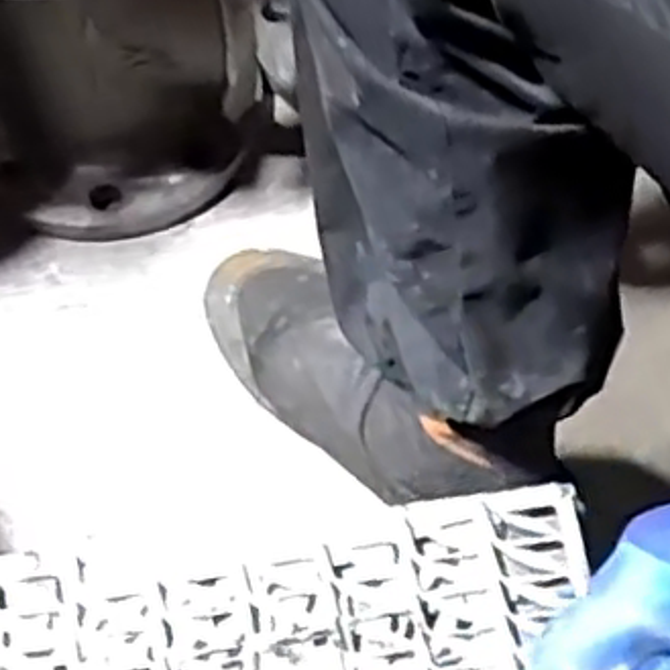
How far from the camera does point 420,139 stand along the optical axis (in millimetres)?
397

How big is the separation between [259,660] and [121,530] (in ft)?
0.827

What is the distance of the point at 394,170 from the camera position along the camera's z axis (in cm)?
42.2

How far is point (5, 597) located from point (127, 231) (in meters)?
0.343

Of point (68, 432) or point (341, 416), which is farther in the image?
point (68, 432)

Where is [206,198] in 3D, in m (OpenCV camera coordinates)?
(-0.078, -0.083, 0.727)

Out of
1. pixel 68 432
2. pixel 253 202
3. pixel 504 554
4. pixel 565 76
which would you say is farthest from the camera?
pixel 253 202

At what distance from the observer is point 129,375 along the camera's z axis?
68.7cm

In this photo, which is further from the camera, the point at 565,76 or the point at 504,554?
the point at 504,554

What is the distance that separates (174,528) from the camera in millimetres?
646

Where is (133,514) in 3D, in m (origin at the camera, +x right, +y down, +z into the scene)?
(-0.107, 0.095, 0.647)

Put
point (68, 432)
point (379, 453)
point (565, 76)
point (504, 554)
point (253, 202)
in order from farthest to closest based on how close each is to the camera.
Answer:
1. point (253, 202)
2. point (68, 432)
3. point (379, 453)
4. point (504, 554)
5. point (565, 76)

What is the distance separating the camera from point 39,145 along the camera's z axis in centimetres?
72.6

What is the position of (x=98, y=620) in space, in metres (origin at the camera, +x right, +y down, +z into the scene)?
(-0.079, 0.095, 0.409)

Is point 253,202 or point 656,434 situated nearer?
point 656,434

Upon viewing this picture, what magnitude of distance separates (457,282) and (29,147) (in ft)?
1.242

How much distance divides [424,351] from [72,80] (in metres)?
0.317

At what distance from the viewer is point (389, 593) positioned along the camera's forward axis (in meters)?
0.413

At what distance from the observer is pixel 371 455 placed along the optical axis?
0.587 meters

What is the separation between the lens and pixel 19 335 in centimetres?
69.6

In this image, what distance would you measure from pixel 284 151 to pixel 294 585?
1.285 feet

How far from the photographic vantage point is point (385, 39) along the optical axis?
0.395 m

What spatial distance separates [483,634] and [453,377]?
118mm
